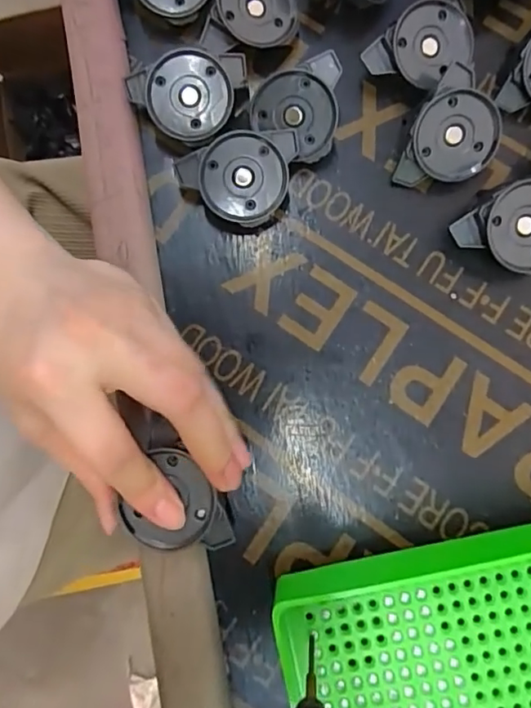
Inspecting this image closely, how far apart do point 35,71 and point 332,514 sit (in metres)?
0.884

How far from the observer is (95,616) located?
1034 mm

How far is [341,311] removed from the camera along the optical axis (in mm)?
263

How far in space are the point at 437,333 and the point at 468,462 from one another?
0.062 metres

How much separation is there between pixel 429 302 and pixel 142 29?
215mm

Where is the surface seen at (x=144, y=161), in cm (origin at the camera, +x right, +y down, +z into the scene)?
(-6.4, -10.3, 26.5)

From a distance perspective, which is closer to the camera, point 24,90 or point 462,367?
point 462,367

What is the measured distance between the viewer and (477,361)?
0.860 ft

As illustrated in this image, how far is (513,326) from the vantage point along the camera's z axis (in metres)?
0.262

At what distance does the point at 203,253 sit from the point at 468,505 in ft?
0.571

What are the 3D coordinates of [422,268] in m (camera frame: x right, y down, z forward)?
(0.079, -0.045, 0.263)

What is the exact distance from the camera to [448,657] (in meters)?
0.248

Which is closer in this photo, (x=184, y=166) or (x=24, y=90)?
(x=184, y=166)

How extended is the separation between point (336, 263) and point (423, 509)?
123mm

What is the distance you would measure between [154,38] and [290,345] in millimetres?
186

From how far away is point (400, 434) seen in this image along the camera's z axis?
262 millimetres

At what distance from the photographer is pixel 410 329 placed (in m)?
0.262

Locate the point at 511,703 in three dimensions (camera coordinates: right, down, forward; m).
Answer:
(0.101, 0.141, 0.247)

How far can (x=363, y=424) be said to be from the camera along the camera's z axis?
0.860 feet

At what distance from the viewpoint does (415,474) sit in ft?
0.859
